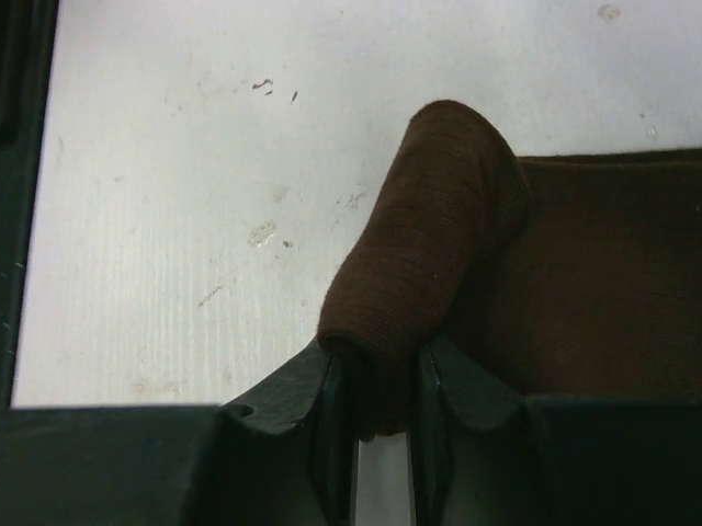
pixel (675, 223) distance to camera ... 13 cm
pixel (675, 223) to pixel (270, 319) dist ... 13 cm
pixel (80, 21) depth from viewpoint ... 23 cm
